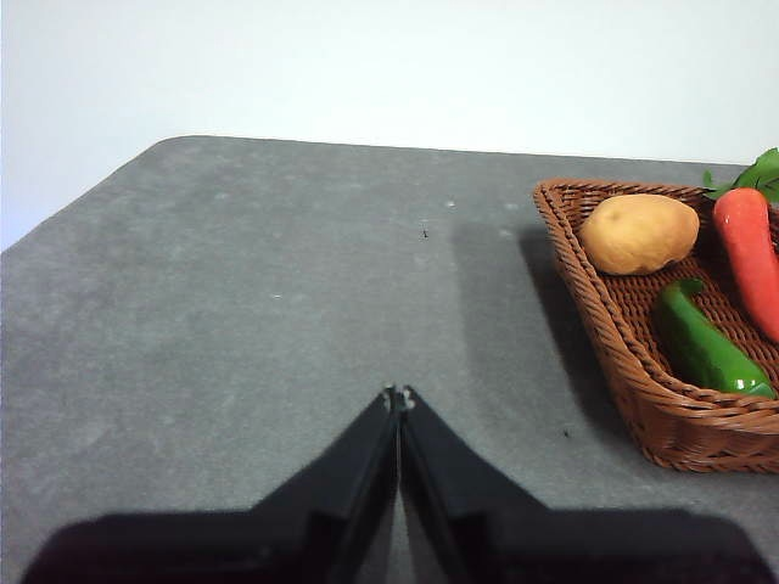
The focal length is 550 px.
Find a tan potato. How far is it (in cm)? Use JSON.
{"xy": [638, 231], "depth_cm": 40.6}
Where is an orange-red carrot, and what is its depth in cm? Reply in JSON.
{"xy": [752, 257], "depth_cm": 39.4}
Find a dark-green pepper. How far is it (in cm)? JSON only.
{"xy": [702, 343], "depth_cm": 31.4}
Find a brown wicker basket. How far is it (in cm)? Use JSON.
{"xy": [683, 421], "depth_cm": 24.1}
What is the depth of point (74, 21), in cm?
65.9
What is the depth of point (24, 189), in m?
0.773
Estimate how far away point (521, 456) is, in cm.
28.9
